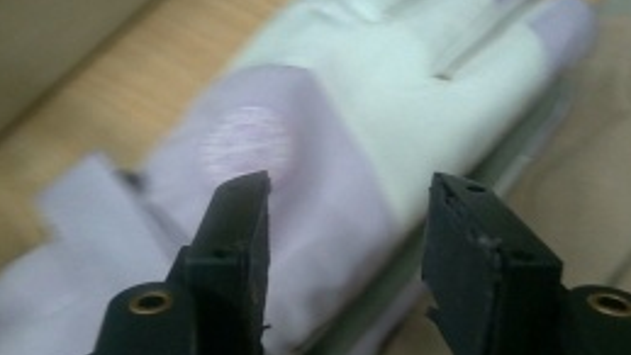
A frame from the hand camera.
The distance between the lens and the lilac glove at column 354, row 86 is 16.3 centimetres.
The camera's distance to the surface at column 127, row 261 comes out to 13.8 centimetres.
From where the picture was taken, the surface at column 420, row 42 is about 16.5 centimetres away.
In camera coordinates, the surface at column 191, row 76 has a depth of 29.3 centimetres.
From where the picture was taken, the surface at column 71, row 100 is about 30.4 centimetres away.
